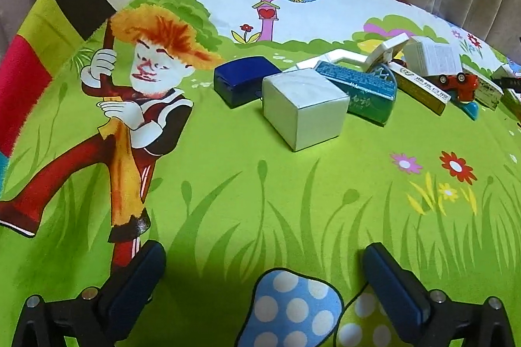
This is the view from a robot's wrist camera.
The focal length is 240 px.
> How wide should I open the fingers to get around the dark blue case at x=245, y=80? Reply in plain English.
Width-wise, the dark blue case at x=245, y=80 comes in at 53 mm.
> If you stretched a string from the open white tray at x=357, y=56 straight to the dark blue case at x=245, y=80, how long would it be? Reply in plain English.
distance from the open white tray at x=357, y=56 to the dark blue case at x=245, y=80 is roughly 108 mm
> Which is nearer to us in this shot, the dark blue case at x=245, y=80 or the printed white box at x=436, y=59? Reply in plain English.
Between the dark blue case at x=245, y=80 and the printed white box at x=436, y=59, the one that comes first in depth is the dark blue case.
